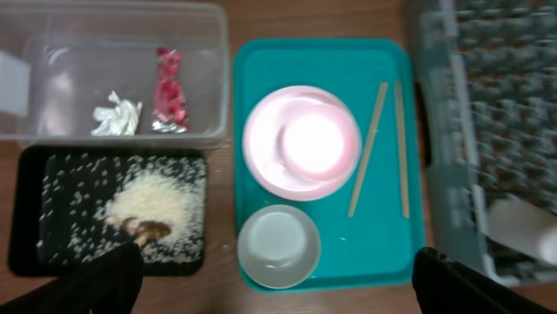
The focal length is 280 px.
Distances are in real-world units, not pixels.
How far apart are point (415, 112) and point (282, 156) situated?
0.250 meters

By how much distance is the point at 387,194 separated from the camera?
0.479 metres

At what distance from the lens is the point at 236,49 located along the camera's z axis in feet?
1.585

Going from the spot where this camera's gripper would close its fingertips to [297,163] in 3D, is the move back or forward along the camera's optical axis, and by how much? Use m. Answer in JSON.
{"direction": "forward", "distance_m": 0.357}

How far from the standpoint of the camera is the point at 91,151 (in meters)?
0.439

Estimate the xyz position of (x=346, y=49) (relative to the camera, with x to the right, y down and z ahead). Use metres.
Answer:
(0.118, -0.190, 0.495)

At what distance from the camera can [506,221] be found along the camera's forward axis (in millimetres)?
414

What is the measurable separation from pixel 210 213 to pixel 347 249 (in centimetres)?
23.2

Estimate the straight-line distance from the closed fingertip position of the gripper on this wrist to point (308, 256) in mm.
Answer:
363

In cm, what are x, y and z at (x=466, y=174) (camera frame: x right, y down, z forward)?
(26.7, 2.4, 40.1)

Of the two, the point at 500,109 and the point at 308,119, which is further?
the point at 500,109

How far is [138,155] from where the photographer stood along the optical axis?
0.450 meters

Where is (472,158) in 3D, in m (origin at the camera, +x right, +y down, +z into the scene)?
(0.270, 0.001, 0.393)

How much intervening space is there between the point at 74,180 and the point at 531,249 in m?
0.669

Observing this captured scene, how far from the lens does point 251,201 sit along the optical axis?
459 mm

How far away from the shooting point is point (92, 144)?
0.418 metres

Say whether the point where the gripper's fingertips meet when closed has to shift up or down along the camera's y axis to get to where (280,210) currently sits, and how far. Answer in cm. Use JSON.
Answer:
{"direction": "down", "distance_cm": 4.9}

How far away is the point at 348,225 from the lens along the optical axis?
0.468m

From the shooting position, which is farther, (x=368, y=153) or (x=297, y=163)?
(x=368, y=153)

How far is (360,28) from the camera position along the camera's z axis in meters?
0.506

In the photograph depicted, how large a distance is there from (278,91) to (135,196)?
282 mm

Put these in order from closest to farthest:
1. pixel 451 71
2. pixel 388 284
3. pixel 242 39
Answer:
pixel 451 71, pixel 388 284, pixel 242 39

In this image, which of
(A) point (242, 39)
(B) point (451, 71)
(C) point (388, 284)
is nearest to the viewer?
(B) point (451, 71)

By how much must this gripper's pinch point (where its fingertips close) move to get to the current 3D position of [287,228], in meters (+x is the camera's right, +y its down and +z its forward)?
(0.014, 0.078, 0.350)

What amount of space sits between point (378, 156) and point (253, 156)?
21.2 cm

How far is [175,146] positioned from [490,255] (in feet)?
1.573

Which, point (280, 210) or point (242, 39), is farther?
point (242, 39)
